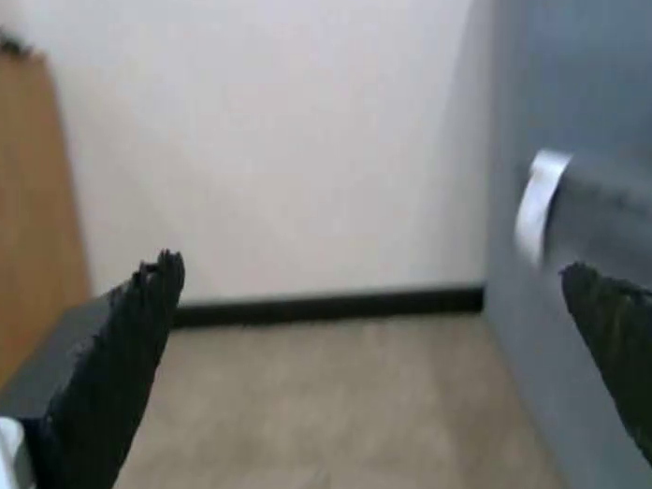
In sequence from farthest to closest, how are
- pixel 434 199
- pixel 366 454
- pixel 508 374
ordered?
1. pixel 434 199
2. pixel 508 374
3. pixel 366 454

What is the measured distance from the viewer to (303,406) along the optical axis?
75.5cm

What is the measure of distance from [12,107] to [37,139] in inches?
2.57

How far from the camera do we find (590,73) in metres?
0.699

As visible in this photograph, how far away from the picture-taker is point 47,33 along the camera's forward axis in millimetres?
881

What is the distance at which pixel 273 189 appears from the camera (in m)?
0.930

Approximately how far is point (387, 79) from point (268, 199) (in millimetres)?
293

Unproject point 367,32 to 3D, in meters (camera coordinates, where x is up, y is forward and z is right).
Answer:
(0.297, 0.862, 0.078)

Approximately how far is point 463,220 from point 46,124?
0.811 metres

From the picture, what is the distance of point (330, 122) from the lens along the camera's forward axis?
0.900m

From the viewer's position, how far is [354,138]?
2.966 ft

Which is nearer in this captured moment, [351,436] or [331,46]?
[351,436]

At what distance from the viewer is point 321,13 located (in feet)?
2.819

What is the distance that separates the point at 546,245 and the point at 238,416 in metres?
0.504

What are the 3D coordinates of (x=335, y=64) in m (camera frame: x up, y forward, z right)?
(0.255, 0.877, 0.019)

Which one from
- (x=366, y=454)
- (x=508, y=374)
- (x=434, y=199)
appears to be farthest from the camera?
(x=434, y=199)

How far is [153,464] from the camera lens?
2.178 ft

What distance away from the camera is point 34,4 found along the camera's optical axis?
871mm

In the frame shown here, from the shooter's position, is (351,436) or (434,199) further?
(434,199)

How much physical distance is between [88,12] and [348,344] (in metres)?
0.683

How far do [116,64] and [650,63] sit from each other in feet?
3.008

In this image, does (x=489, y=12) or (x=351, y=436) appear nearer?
(x=351, y=436)

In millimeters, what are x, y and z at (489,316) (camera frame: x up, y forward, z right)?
(-109, 904, 329)
